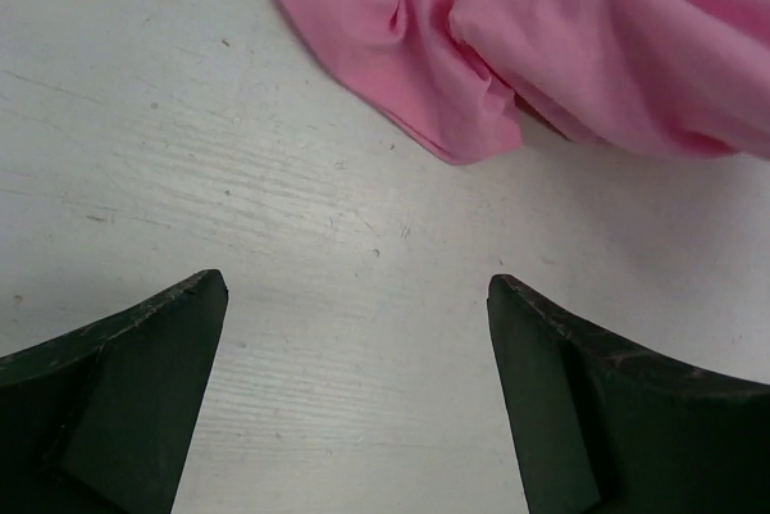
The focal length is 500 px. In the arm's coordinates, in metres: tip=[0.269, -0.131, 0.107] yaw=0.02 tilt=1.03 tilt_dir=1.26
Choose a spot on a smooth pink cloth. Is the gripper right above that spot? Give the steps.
Smooth pink cloth: pixel (645, 37)
Where the gripper would land: (264, 275)
Error right in the picture ≈ 0.152 m
Error up in the picture ≈ 0.110 m
Picture right, in the arm's axes = (cos(yaw), sin(yaw)) = (cos(0.02), sin(0.02)) = (1.000, 0.020)
Picture up, in the arm's axes = (-sin(yaw), cos(yaw)) = (-0.020, 1.000)
Move = error right · picture right + error up · picture up = 0.152 · (1.000, 0.020) + 0.110 · (-0.020, 1.000) = (0.150, 0.113) m
New position = tip + move = (0.269, -0.131) + (0.150, 0.113) = (0.419, -0.018) m
Length of the move = √(0.150² + 0.113²) = 0.188 m
Lined up (within 0.02 m)? 0.188 ≥ 0.02, so no
